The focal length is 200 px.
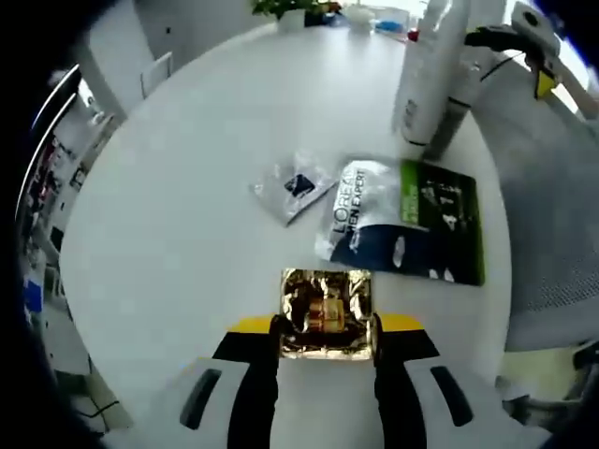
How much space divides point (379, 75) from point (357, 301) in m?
0.382

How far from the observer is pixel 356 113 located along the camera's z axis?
0.725 feet

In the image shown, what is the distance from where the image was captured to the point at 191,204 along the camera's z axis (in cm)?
18.6

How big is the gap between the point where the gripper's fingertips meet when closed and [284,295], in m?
0.021

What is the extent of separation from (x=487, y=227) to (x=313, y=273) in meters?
0.182

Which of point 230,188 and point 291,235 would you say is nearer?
point 291,235

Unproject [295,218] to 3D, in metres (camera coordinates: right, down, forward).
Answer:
(-0.020, -0.010, 0.168)

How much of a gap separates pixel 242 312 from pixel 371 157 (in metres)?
0.186

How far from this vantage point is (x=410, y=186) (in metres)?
0.169

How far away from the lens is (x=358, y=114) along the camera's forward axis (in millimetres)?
220

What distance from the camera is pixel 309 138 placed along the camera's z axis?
0.206 meters

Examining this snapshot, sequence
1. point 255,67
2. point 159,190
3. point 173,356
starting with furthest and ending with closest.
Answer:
point 255,67, point 159,190, point 173,356

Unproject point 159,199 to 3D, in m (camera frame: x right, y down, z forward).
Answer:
(-0.208, -0.040, 0.196)

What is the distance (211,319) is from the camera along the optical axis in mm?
138

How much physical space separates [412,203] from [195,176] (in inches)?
9.51

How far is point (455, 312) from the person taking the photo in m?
0.125

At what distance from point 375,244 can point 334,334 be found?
77 millimetres

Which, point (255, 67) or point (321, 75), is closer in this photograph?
point (321, 75)

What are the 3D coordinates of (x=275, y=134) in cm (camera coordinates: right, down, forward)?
(-5.1, -11.5, 21.4)

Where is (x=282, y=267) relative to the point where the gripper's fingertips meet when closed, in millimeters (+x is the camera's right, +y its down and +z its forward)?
(-26, -21, 28)

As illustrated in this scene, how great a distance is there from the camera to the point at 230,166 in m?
0.201

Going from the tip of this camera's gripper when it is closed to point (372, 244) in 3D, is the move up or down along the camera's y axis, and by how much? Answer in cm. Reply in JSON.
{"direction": "up", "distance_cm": 3.9}

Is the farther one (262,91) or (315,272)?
(262,91)

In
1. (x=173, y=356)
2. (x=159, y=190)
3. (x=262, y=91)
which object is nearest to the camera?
(x=173, y=356)

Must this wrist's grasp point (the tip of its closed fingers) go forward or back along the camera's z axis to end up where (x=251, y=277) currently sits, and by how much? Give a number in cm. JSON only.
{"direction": "forward", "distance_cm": 2.7}

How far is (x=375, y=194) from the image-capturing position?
0.169 metres
